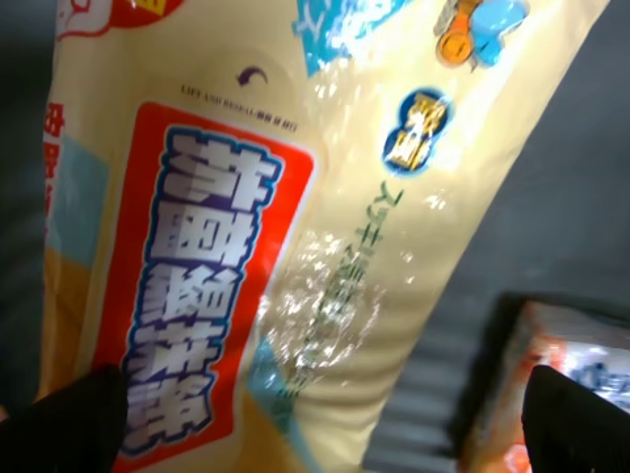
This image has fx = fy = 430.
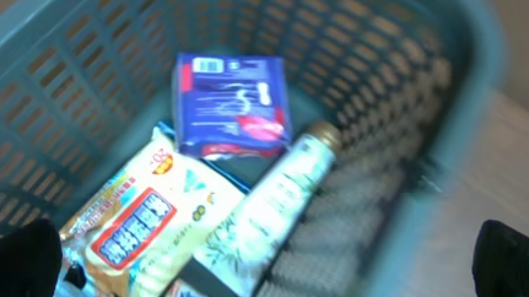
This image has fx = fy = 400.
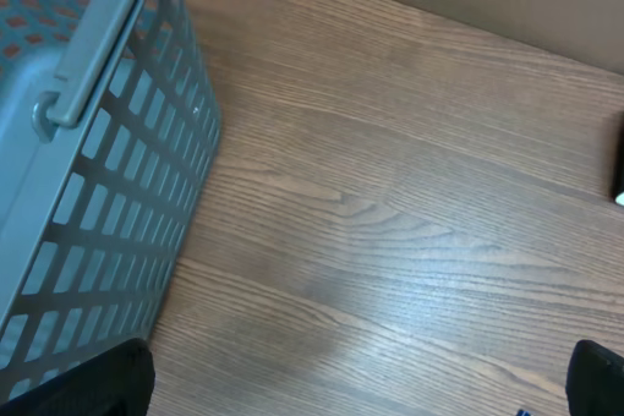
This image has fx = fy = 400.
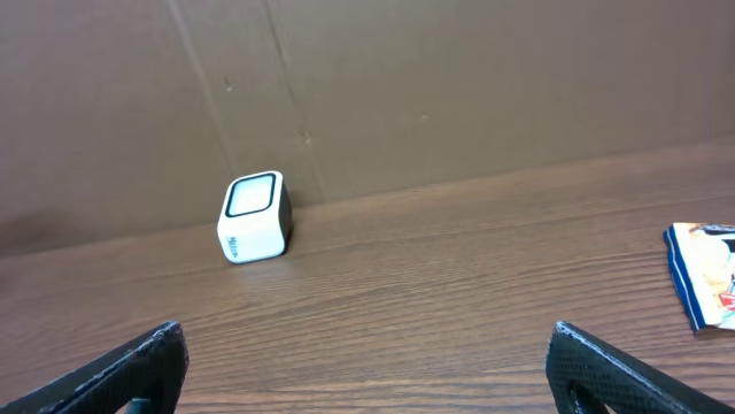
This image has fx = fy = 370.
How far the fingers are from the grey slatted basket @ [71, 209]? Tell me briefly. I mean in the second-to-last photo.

About 0.185 m straight-line.

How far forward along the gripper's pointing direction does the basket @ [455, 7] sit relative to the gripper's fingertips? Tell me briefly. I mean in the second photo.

0.242 m or so.

